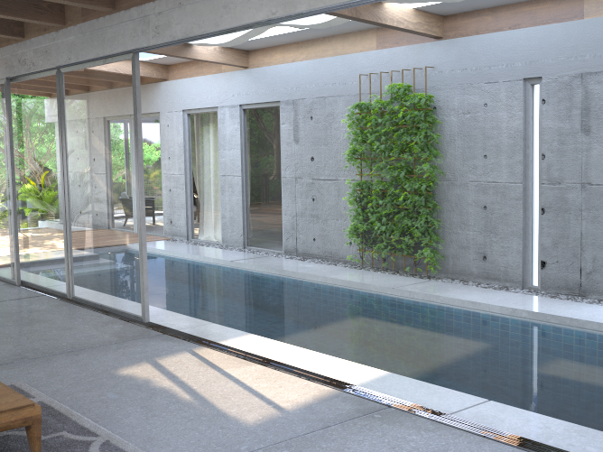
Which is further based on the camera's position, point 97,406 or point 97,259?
point 97,259

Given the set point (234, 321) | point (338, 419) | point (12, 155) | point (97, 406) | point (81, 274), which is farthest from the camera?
point (12, 155)

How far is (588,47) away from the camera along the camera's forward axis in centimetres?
866

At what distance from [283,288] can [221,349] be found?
343 centimetres

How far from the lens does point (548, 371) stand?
641cm

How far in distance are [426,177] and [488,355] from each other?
3720 mm

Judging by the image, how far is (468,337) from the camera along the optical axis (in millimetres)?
7555

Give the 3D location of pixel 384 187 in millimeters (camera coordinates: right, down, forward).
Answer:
(1124, -524, 10796)

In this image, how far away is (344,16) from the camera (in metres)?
9.24

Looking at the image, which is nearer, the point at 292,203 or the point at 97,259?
the point at 97,259

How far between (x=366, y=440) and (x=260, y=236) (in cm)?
889

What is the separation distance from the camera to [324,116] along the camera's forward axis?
39.3 feet

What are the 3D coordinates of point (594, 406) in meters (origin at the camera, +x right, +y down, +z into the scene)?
(2.02, 1.24, 5.55)

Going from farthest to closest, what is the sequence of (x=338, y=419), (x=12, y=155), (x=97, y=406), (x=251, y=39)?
(x=251, y=39), (x=12, y=155), (x=97, y=406), (x=338, y=419)

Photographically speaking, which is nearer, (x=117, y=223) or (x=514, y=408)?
(x=514, y=408)

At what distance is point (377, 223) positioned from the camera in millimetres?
10896

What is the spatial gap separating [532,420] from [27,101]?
756cm

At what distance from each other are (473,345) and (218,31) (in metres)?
3.58

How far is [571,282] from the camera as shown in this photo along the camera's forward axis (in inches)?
356

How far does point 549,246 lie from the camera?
9.23 metres

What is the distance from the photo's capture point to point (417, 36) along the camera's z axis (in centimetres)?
1061

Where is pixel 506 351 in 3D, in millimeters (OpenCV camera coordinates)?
(1798, 1099, 7043)

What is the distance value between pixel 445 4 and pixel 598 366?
16.2 feet
